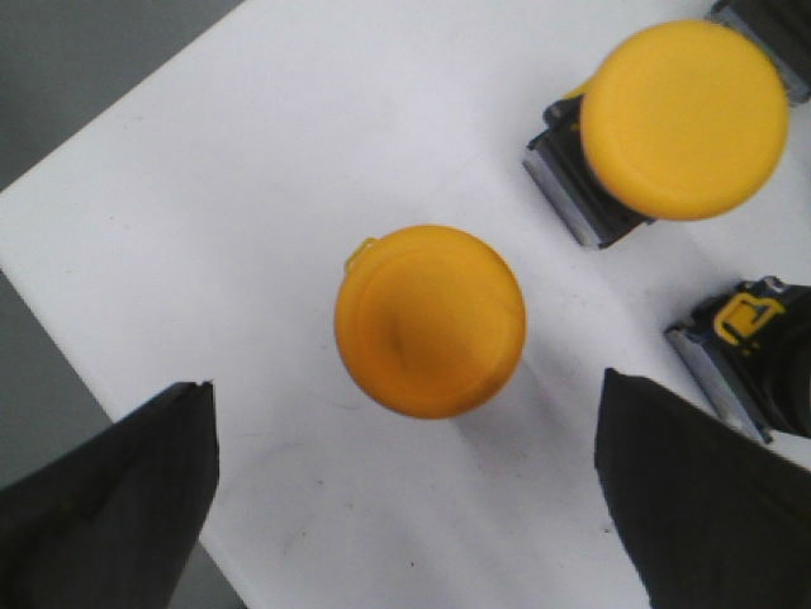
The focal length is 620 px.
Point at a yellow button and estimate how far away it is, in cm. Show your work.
Pixel: (428, 307)
Edges: (430, 226), (430, 418)
Span in the image = 418 - 226 = 192 px
Actual span ≈ 3.8 cm
Distance = focal length × actual span / span in the image = 620 × 3.8 / 192 = 12.3 cm
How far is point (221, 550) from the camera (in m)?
0.199
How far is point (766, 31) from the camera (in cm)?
16.7
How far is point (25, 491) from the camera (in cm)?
7.4
